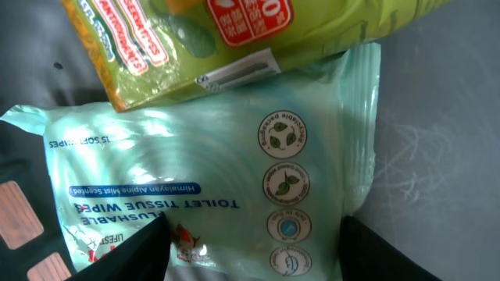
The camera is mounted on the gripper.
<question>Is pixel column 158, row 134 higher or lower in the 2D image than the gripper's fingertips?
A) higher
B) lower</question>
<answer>A</answer>
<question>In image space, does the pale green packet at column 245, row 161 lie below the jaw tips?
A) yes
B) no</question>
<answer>B</answer>
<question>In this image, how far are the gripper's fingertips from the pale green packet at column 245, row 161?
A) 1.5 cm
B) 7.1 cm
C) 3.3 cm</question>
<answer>C</answer>
